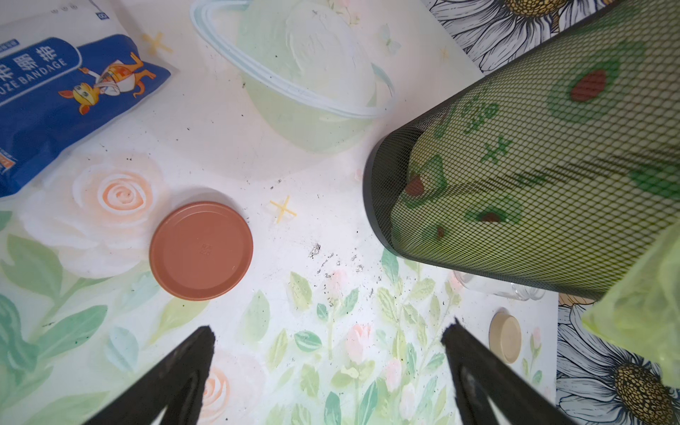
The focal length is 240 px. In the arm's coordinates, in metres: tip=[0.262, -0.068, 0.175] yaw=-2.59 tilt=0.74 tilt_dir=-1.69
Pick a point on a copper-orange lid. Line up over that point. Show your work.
Copper-orange lid: pixel (202, 242)
Spot straight below the gripper: (250, 273)
Gap right in the image ≈ -0.044 m
Gap up in the image ≈ 0.030 m
Image right, in the arm's axes = (cos(yaw), sin(yaw)) = (cos(-2.59), sin(-2.59)) = (-0.852, -0.524)
Image up, in the arm's axes = (-sin(yaw), cos(yaw)) = (0.524, -0.852)
Move = gap right × image right + gap up × image up = -0.044 × (-0.852, -0.524) + 0.030 × (0.524, -0.852) = (0.053, -0.003) m
New position = tip + move = (0.262, -0.068) + (0.053, -0.003) = (0.315, -0.071) m
Distance to move = √(0.053² + (-0.003)²) = 0.053 m
Lined up before moving (within 0.02 m)? 0.053 ≥ 0.02, so no
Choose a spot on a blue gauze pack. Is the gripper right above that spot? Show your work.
Blue gauze pack: pixel (76, 75)
Spot straight below the gripper: (250, 273)
Gap right in the image ≈ -0.123 m
Gap up in the image ≈ 0.138 m
Image right, in the arm's axes = (cos(yaw), sin(yaw)) = (cos(-2.59), sin(-2.59)) = (-0.852, -0.524)
Image up, in the arm's axes = (-sin(yaw), cos(yaw)) = (0.524, -0.852)
Move = gap right × image right + gap up × image up = -0.123 × (-0.852, -0.524) + 0.138 × (0.524, -0.852) = (0.177, -0.053) m
New position = tip + move = (0.262, -0.068) + (0.177, -0.053) = (0.439, -0.121) m
Distance to move = √(0.177² + (-0.053)²) = 0.185 m
Lined up (within 0.02 m)? 0.185 ≥ 0.02, so no
